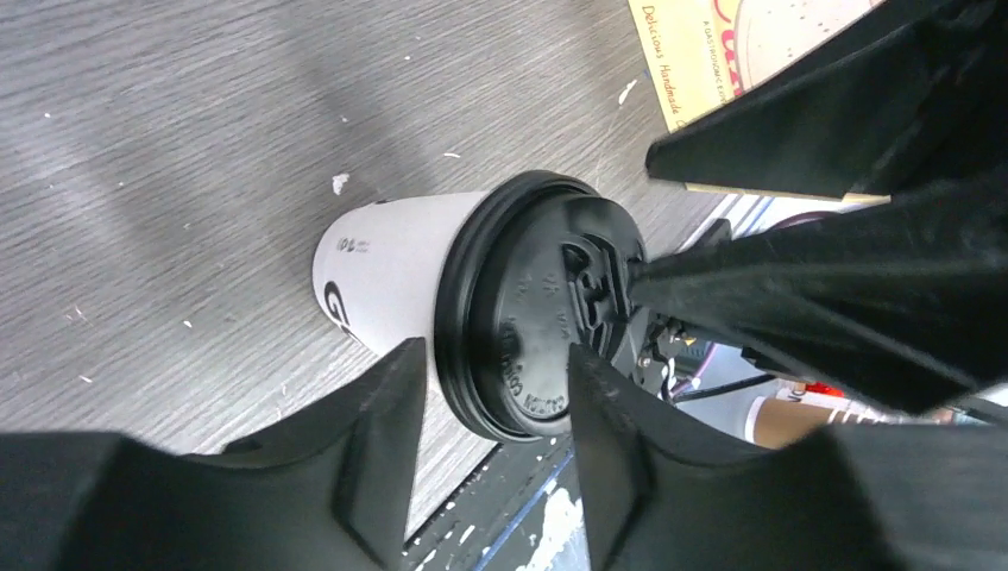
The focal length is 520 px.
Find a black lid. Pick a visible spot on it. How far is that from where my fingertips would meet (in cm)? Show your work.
Where the fingertips would meet: pixel (495, 350), depth ≈ 14.9 cm
Black lid: pixel (547, 243), depth ≈ 15.0 cm
Forward = object depth - fingertip depth = 15.0 - 14.9 = 0.1 cm
Right of the fingertips ≈ 1.5 cm
Down from the fingertips ≈ -3.1 cm
Total distance = sqrt(forward^2 + right^2 + down^2) = sqrt(0.1^2 + 1.5^2 + (-3.1)^2) = 3.4 cm
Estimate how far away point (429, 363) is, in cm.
14.6
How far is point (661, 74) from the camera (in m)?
0.380
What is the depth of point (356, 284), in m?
0.187
